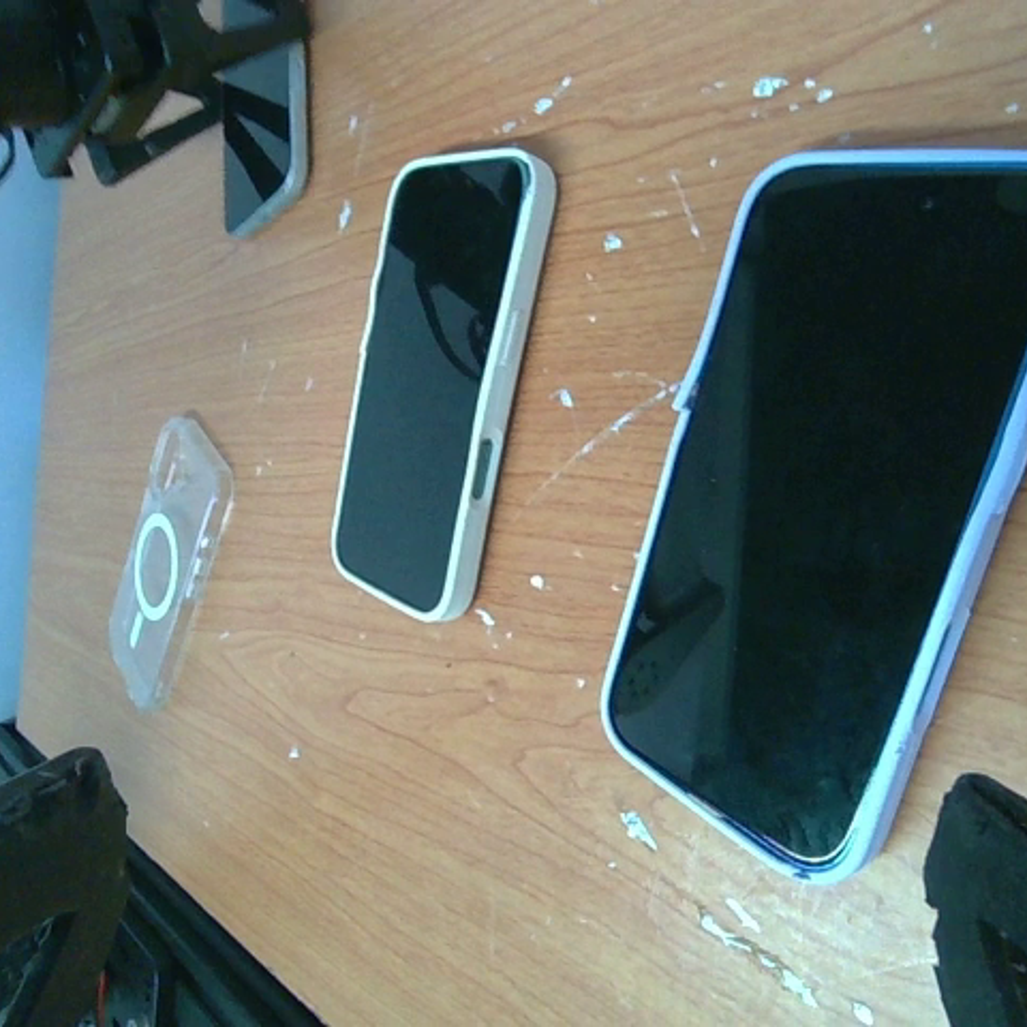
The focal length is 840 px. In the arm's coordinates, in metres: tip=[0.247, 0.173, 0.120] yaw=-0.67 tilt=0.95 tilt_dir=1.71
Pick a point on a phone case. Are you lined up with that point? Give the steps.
Phone case: at (931, 668)
Going straight down, the gripper lands at: (895, 713)
Error right in the image ≈ 0.007 m
Error up in the image ≈ 0.008 m
Image right, in the arm's axes = (cos(yaw), sin(yaw)) = (cos(-0.67), sin(-0.67)) = (0.784, -0.621)
Image up, in the arm's axes = (-sin(yaw), cos(yaw)) = (0.621, 0.784)
Move = error right * image right + error up * image up = 0.007 * (0.784, -0.621) + 0.008 * (0.621, 0.784) = (0.010, 0.002) m
Target = tip + move = (0.247, 0.173) + (0.010, 0.002) = (0.257, 0.175) m
Distance to move = sqrt(0.010^2 + 0.002^2) = 0.010 m
Lined up (within 0.02 m)? 0.010 < 0.02, so yes
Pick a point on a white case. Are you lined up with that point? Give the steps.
White case: at (535, 212)
Going straight down, the gripper lands at: (895, 713)
Error right in the image ≈ -0.098 m
Error up in the image ≈ 0.138 m
Image right, in the arm's axes = (cos(yaw), sin(yaw)) = (cos(-0.67), sin(-0.67)) = (0.784, -0.621)
Image up, in the arm's axes = (-sin(yaw), cos(yaw)) = (0.621, 0.784)
Move = error right * image right + error up * image up = -0.098 * (0.784, -0.621) + 0.138 * (0.621, 0.784) = (0.009, 0.169) m
Target = tip + move = (0.247, 0.173) + (0.009, 0.169) = (0.256, 0.342) m
Distance to move = sqrt(0.009^2 + 0.169^2) = 0.169 m
Lined up (within 0.02 m)? 0.169 >= 0.02, so no
